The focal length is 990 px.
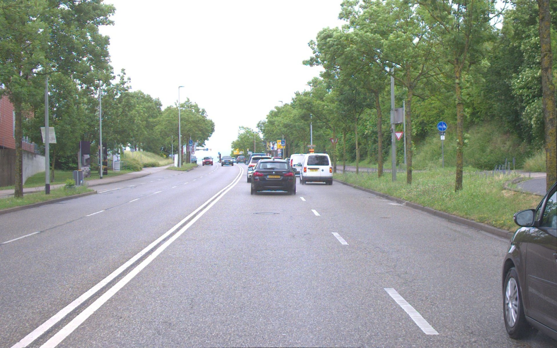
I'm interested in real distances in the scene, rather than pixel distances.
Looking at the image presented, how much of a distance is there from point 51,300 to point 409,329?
13.6 ft

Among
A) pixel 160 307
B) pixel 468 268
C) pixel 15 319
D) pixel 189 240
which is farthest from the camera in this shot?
pixel 189 240

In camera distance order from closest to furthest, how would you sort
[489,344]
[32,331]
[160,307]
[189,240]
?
[489,344]
[32,331]
[160,307]
[189,240]

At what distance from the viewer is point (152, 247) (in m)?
17.2

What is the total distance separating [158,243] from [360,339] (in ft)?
31.6

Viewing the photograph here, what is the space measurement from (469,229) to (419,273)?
836cm

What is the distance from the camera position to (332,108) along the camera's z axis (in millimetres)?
67429

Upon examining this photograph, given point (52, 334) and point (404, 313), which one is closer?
point (52, 334)

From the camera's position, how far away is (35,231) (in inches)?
866

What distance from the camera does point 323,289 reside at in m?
11.6

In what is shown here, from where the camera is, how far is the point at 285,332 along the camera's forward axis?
876cm

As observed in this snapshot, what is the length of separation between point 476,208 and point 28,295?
15584 millimetres

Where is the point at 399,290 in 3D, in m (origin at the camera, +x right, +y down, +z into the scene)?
(1.43, 1.40, 11.60)

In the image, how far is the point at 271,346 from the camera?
8.11 metres

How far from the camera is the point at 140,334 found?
338 inches

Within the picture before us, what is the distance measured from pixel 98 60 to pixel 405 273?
27884 mm

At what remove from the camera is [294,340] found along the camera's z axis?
8285 millimetres

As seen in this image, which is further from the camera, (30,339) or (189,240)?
(189,240)

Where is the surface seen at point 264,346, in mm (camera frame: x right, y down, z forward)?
(-102, 1420, 8070)

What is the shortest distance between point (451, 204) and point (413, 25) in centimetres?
1334

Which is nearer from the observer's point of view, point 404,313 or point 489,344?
point 489,344

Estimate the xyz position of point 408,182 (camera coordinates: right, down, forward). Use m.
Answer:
(5.63, 0.53, 42.58)

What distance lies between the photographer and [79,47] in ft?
123
